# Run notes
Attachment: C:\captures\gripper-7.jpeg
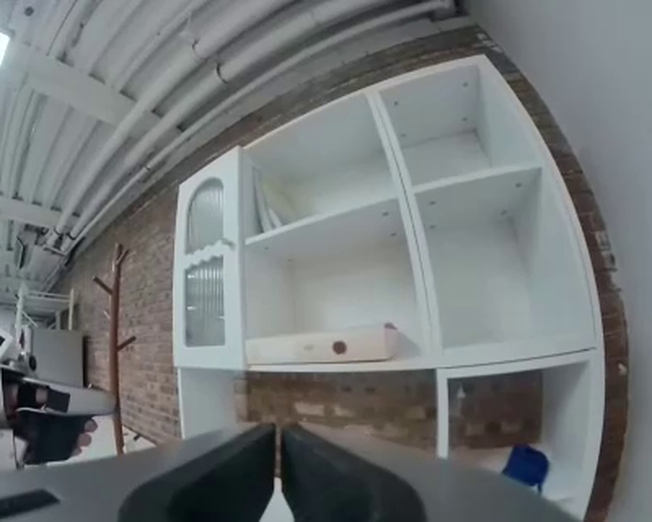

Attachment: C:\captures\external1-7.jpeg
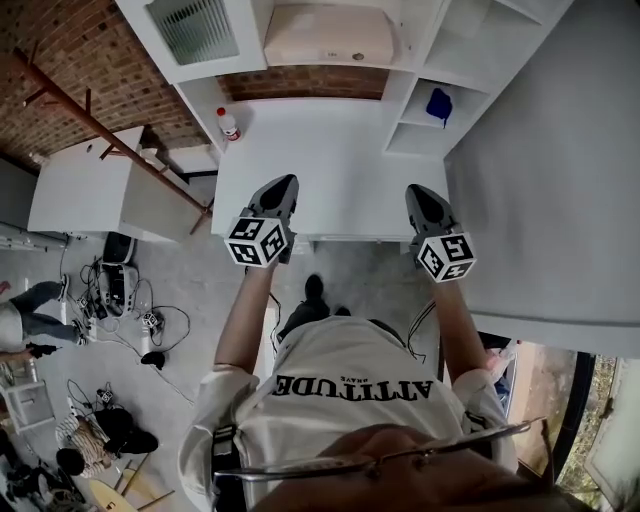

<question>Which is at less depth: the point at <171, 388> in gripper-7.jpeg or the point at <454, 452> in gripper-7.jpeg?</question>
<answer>point at <454, 452> in gripper-7.jpeg</answer>
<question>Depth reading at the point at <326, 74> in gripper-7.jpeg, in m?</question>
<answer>1.134</answer>
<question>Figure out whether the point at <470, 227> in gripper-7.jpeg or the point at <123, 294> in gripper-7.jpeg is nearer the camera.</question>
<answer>point at <470, 227> in gripper-7.jpeg</answer>
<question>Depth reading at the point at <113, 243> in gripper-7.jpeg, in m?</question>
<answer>1.747</answer>
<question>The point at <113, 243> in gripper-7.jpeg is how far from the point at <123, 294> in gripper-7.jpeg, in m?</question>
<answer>0.642</answer>
